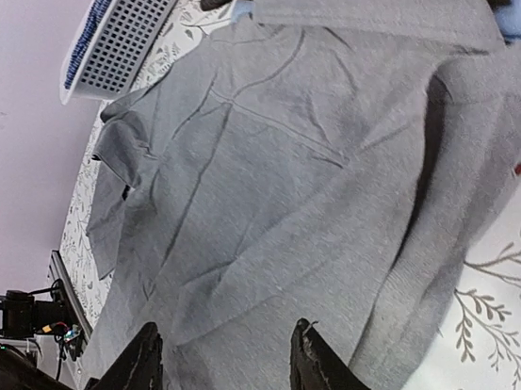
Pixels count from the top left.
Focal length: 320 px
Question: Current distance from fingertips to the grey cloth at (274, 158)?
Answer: About 7.0 inches from the grey cloth at (274, 158).

